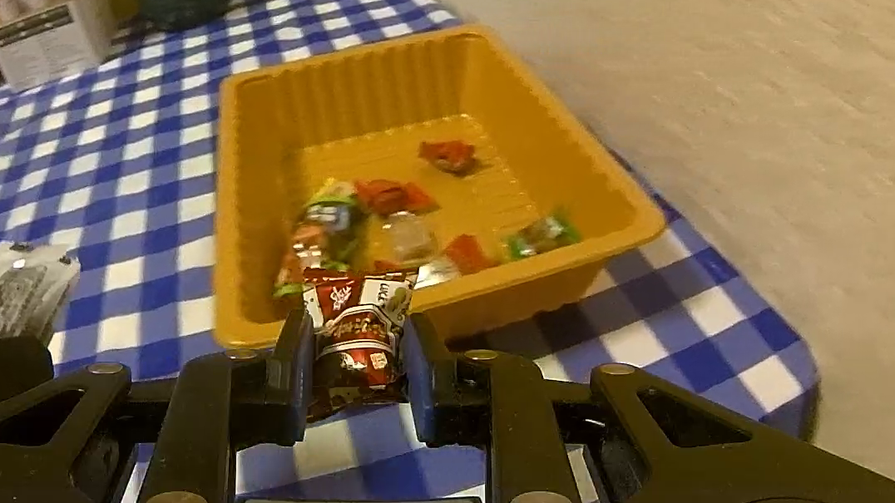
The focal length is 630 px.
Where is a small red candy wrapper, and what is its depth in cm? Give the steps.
Location: (453, 156)
Opposite edges: (421, 157), (474, 157)
Apparent size = 474 − 421 = 53 px
Actual size ≈ 3.7 cm
Distance from the camera = focal length × actual size / apparent size = 630 × 3.7 / 53 = 44.0 cm
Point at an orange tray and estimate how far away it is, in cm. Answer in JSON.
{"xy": [352, 115], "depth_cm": 48.7}
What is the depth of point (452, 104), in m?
0.492
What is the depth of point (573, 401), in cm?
8.4
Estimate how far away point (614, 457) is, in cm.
7.3
